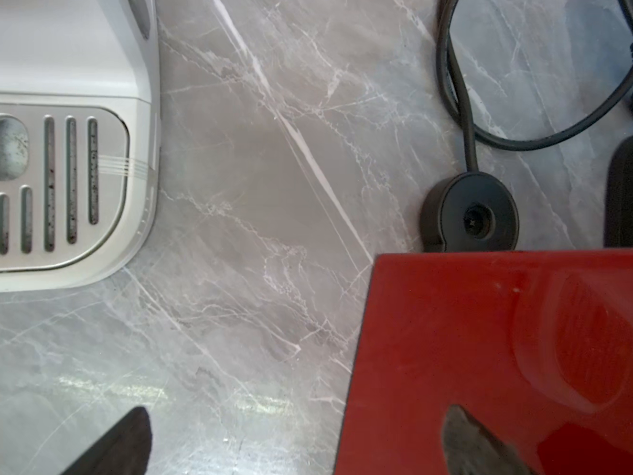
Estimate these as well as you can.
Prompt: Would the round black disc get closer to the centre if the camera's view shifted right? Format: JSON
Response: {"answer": "yes"}

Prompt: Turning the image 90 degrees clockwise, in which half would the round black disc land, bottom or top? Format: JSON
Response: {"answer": "bottom"}

